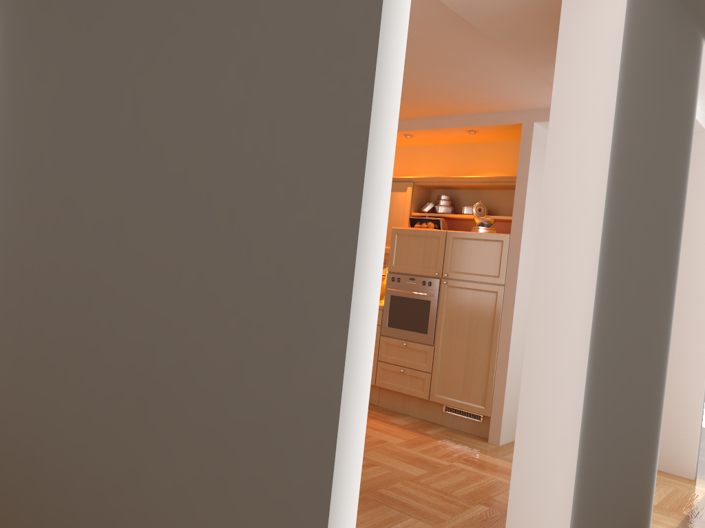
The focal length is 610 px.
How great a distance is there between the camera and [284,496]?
143 cm

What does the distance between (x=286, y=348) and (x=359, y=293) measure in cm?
24

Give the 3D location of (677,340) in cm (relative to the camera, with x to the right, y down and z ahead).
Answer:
(247, 58, 464)

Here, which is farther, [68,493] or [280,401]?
[68,493]

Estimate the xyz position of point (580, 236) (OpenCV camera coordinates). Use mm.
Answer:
(867, -103, 2318)

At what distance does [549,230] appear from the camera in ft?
7.87

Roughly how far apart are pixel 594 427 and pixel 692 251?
2.84m

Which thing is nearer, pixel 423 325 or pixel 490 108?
pixel 490 108

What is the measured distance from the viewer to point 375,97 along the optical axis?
1340 mm

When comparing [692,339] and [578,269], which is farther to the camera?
[692,339]

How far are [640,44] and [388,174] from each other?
5.32 ft

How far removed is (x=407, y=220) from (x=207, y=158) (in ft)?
14.2

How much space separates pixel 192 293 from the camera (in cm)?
171

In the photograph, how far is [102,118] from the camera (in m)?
2.10

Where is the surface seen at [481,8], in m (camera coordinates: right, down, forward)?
(0.61, -1.20, 2.86)

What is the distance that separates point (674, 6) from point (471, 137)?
2.94m

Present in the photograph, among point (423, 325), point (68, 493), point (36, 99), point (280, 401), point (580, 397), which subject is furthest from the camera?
point (423, 325)

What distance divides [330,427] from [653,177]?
2085 mm

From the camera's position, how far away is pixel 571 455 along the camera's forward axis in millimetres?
2291

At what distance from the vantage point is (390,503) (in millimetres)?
3483

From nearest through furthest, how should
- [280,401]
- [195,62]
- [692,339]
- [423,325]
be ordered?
1. [280,401]
2. [195,62]
3. [692,339]
4. [423,325]

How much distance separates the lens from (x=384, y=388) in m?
5.64

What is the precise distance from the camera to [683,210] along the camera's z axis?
3196 millimetres
